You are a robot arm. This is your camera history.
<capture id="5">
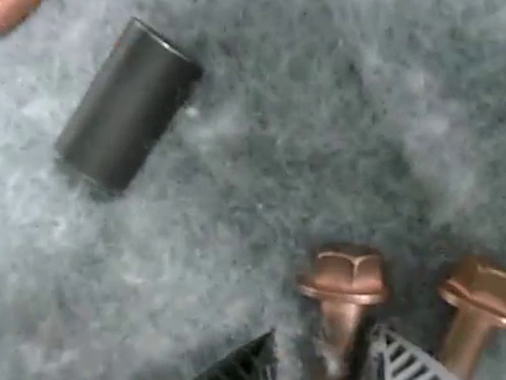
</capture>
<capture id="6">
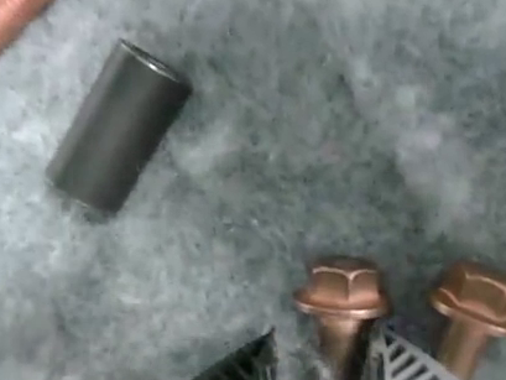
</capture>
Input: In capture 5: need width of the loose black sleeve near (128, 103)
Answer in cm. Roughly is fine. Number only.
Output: 2
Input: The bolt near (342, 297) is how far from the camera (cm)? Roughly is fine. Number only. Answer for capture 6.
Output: 11
